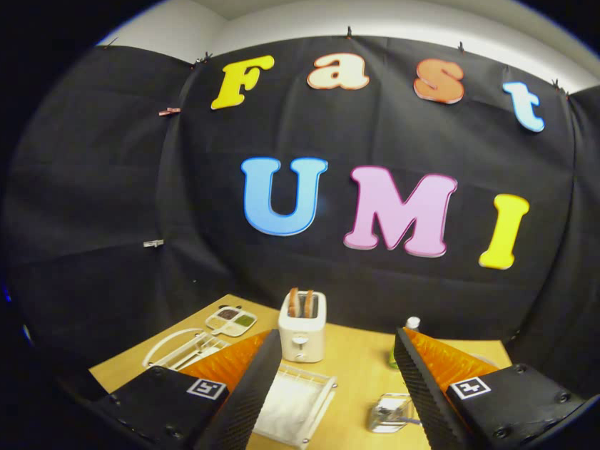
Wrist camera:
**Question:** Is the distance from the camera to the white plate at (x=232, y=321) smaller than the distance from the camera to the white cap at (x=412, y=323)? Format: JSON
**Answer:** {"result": false}

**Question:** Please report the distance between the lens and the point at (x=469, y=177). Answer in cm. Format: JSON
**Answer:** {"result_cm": 61.0}

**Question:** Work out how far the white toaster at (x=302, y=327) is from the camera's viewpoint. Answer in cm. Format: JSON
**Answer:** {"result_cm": 51.9}

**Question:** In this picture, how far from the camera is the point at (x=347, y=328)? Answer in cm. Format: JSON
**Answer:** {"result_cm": 72.8}

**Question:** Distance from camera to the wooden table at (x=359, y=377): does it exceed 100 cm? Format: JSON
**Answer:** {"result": false}

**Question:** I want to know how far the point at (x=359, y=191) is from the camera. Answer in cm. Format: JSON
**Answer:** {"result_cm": 74.4}

